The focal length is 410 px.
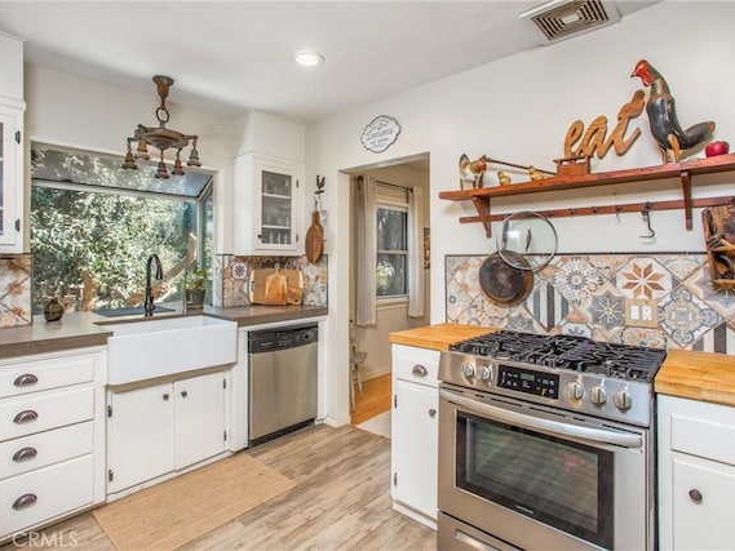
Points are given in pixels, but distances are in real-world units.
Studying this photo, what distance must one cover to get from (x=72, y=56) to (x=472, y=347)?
8.89 ft

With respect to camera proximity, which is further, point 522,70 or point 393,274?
point 393,274

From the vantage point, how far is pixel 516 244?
2296 millimetres

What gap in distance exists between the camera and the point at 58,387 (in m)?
2.04

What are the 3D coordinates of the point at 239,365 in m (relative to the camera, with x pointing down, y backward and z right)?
(0.63, -2.85, -0.89)

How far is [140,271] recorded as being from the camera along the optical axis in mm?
3270

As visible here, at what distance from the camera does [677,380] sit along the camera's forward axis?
4.44 ft

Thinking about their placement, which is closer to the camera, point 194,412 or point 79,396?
point 79,396

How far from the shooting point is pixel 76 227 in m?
2.97

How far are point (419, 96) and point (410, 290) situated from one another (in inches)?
108

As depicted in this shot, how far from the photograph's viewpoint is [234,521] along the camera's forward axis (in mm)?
2099

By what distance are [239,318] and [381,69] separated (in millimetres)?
1856

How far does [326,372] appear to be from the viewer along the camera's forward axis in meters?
3.38

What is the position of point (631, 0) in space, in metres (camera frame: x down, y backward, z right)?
(-1.23, -1.82, 1.17)

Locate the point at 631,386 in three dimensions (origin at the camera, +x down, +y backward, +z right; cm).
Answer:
(37, -138, 89)

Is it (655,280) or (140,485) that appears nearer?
(655,280)

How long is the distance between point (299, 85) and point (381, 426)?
2.65 metres

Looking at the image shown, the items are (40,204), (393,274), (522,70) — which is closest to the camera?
(522,70)

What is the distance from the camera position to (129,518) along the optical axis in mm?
2115

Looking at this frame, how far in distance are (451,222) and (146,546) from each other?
2.33 metres

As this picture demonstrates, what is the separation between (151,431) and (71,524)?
0.53 metres

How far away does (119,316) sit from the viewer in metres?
2.68

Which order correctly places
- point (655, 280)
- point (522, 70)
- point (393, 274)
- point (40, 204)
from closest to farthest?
point (655, 280) < point (522, 70) < point (40, 204) < point (393, 274)
